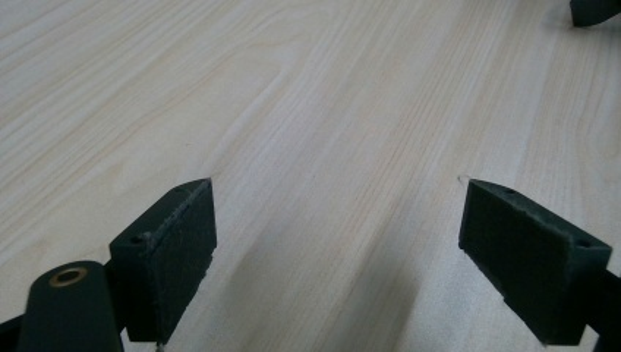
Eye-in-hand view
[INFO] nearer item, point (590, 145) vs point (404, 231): point (404, 231)
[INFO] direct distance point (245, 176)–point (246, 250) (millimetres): 32
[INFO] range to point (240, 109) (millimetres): 153
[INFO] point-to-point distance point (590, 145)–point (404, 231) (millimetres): 106
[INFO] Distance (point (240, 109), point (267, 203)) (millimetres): 51
